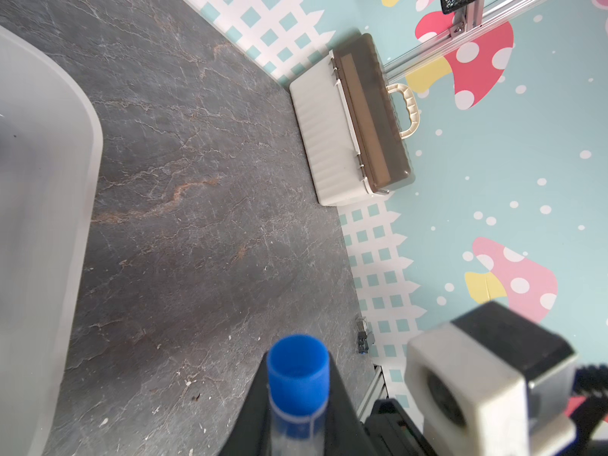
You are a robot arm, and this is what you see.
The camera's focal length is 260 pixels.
Question: Could you estimate how far the white tray near x=84, y=221 is from the camera? A rough figure will do.
Answer: About 6 inches

Question: What is the true 3D distance from point x=555, y=93 to the white tray near x=84, y=221? A rough figure will do.
Answer: About 33 inches

Question: Checking: how far is point x=387, y=103 from my camera right now? A rough figure will do.
Answer: About 22 inches

